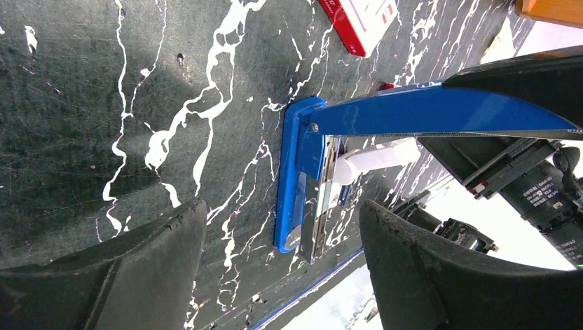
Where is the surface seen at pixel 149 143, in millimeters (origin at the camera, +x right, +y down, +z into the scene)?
(-67, -10, 141)

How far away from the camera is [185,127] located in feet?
0.493

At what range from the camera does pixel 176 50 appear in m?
0.129

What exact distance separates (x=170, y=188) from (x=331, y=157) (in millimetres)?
107

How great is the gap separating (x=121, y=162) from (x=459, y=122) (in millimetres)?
149

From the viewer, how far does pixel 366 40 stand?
19.6 cm

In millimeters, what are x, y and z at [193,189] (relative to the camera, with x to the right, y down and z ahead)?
(-57, 14, 174)

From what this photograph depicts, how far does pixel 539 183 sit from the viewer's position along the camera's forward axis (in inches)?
11.99

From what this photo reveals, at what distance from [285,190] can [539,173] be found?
0.265m

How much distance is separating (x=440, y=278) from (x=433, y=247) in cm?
1.4

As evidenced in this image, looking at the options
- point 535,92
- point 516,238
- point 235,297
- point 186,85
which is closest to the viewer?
point 535,92

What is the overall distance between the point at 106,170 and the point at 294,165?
0.401 feet

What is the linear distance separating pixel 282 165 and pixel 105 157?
0.120m

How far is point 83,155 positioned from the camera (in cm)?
12.1

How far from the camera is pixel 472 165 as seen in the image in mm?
330

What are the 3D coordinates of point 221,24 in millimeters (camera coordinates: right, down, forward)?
(-32, -64, 137)

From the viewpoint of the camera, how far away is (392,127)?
15.2cm

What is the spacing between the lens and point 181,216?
11.3 centimetres

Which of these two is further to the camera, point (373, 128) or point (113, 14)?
point (373, 128)

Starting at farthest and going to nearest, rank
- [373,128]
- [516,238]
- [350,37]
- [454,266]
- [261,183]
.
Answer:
[516,238] > [261,183] > [350,37] > [373,128] > [454,266]

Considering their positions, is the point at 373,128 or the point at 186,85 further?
the point at 373,128

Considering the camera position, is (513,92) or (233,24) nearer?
(513,92)

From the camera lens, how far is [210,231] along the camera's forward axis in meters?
0.204
